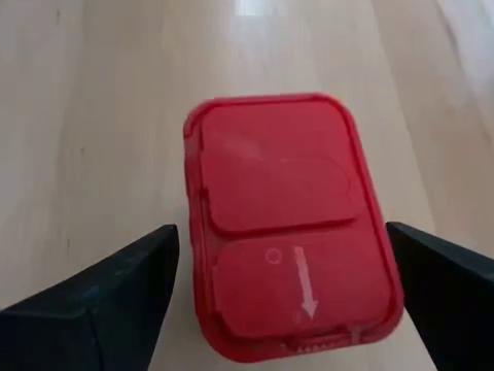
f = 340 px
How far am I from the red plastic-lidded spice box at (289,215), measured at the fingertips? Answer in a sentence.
The gap between the jaw tips and the red plastic-lidded spice box at (289,215) is about 36 mm.

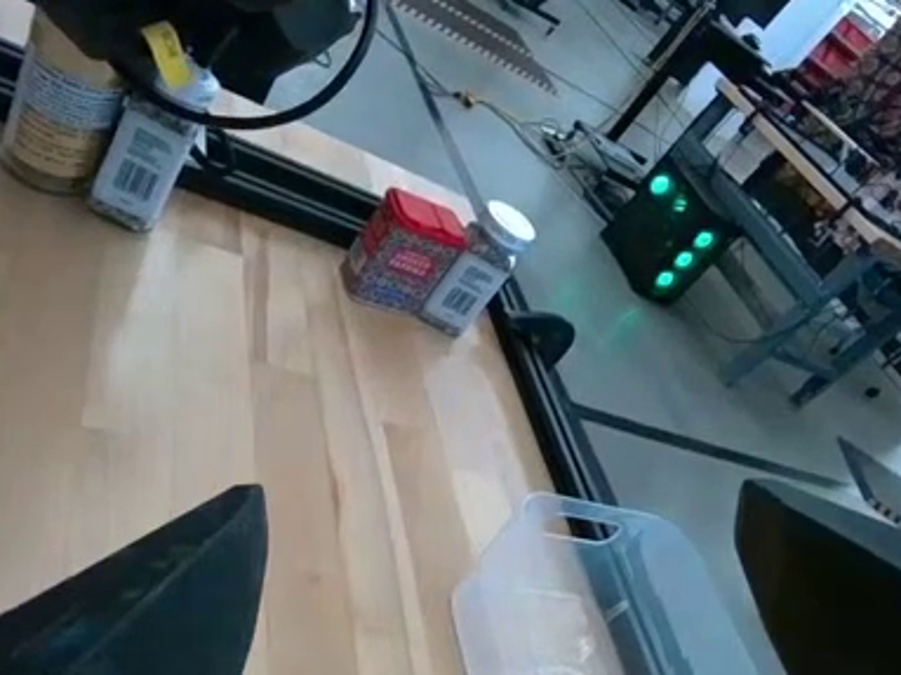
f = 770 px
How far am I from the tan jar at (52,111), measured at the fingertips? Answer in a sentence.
The gap between the jaw tips and the tan jar at (52,111) is about 445 mm.

